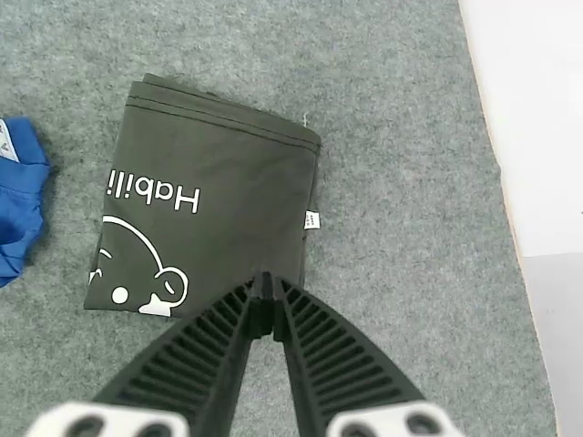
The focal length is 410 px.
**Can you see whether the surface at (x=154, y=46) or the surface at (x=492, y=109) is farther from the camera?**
The surface at (x=492, y=109) is farther.

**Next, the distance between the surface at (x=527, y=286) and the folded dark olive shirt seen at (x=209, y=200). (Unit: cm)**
I get 34.7 centimetres.

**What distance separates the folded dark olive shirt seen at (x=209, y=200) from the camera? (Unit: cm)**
The depth is 31.8 centimetres.

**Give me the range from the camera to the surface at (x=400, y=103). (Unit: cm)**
Somewhere near 41.4 centimetres.

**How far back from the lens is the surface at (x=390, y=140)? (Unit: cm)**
I'd say 40.4 centimetres.

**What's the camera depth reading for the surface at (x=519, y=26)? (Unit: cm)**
Roughly 40.7 centimetres from the viewpoint.

